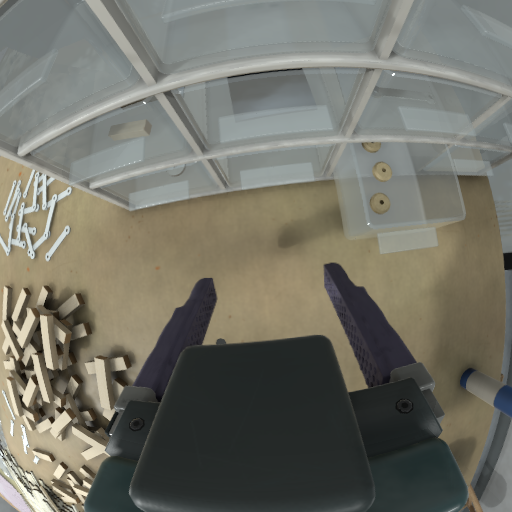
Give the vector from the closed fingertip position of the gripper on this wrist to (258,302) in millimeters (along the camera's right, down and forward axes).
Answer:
(-6, 24, 57)

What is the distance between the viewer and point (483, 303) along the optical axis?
20.1 centimetres

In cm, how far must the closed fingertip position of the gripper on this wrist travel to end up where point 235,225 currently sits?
8.2

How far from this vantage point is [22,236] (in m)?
0.259

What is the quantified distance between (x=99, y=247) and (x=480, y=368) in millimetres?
459

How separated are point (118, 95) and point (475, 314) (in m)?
0.349

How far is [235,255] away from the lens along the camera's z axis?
22.9cm

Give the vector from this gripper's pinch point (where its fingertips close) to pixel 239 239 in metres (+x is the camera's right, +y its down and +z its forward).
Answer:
(-0.024, -0.032, 0.062)

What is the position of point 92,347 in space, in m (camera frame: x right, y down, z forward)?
(-0.187, 0.105, 0.237)

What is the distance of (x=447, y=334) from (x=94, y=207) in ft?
1.342

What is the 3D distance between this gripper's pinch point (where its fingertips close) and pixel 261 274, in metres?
0.058

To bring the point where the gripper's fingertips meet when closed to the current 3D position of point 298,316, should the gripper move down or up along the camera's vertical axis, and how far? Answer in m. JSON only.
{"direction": "down", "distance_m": 0.036}

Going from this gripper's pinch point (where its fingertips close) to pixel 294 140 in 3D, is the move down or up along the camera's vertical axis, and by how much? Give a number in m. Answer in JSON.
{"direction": "up", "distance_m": 0.091}

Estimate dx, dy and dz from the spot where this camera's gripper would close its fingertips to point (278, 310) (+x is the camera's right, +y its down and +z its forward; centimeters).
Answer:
(1.1, 3.1, 5.5)

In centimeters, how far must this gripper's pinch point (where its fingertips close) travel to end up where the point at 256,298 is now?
6.1

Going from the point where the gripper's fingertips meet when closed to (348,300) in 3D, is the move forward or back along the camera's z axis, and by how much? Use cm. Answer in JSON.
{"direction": "back", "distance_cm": 5.2}

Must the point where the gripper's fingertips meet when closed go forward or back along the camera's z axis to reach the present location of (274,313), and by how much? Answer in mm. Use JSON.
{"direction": "forward", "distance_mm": 55}

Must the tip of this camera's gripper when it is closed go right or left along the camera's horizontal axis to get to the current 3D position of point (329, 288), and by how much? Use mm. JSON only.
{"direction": "right", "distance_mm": 36}

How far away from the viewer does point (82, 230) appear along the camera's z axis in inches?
9.72

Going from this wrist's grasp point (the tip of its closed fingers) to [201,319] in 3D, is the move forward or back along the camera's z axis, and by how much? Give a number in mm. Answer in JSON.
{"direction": "back", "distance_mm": 38}
